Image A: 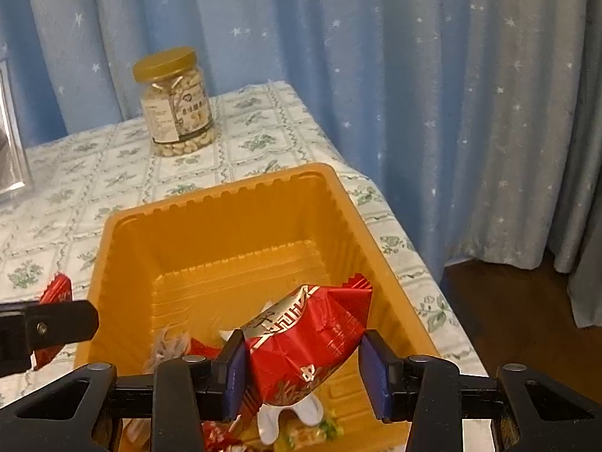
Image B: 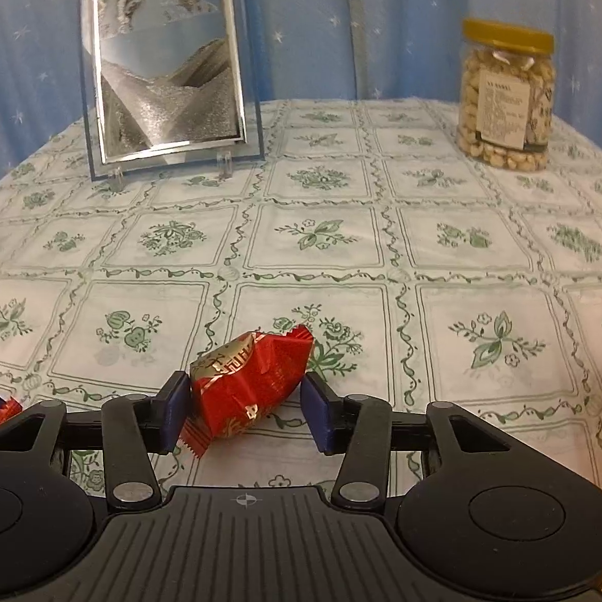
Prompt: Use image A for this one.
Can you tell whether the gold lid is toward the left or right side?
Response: left

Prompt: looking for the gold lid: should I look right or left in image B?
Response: right

